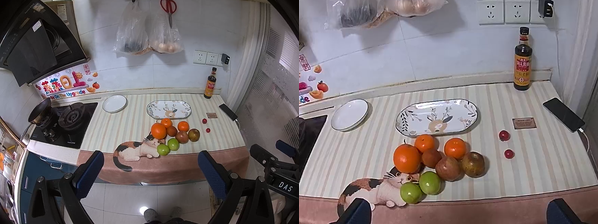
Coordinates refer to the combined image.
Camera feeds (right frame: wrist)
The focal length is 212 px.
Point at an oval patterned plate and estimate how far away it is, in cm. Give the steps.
Location: (438, 117)
Edge pixels: (395, 122), (478, 114)
Size in the image = sqrt((478 - 395)^2 + (122 - 114)^2) = 83 px
Physical size: about 28.2 cm
Depth = focal length * physical size / size in the image = 212 * 28.2 / 83 = 72.0 cm
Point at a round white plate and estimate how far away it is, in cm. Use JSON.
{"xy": [350, 114], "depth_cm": 80.2}
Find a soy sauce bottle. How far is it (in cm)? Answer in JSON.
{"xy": [523, 61], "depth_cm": 67.7}
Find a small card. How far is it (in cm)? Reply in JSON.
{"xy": [523, 123], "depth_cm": 66.9}
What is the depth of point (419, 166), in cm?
58.9
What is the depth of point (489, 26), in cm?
64.4
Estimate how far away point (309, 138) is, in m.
0.758
